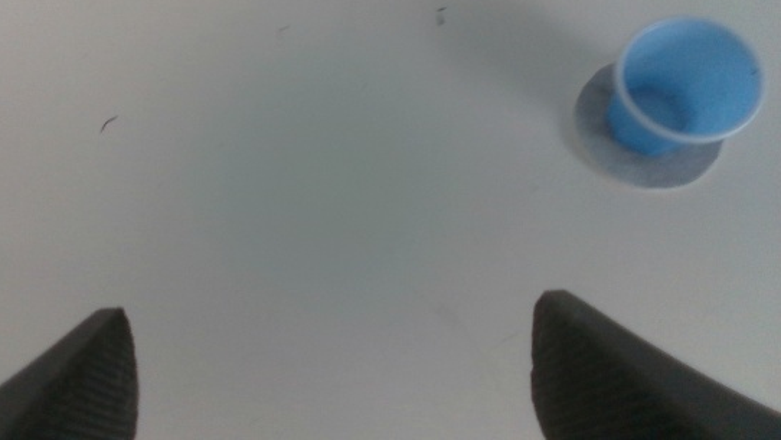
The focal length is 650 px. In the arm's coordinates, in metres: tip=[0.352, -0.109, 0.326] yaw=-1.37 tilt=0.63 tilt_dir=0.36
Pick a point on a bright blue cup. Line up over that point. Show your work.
Bright blue cup: at (686, 100)
Going straight down, the gripper lands at: (386, 348)
Gap right in the picture: about 0.188 m
Gap up in the picture: about 0.140 m
Picture right, in the arm's axes = (cos(yaw), sin(yaw)) = (cos(-1.37), sin(-1.37)) = (0.199, -0.980)
Picture up, in the arm's axes = (-sin(yaw), cos(yaw)) = (0.980, 0.199)
Move = gap right * picture right + gap up * picture up = 0.188 * (0.199, -0.980) + 0.140 * (0.980, 0.199) = (0.175, -0.156) m
Goal = tip + move = (0.352, -0.109) + (0.175, -0.156) = (0.527, -0.265) m
Distance to move = sqrt(0.175^2 + (-0.156)^2) = 0.234 m
Lined up already (within 0.02 m)? 0.234 >= 0.02, so no
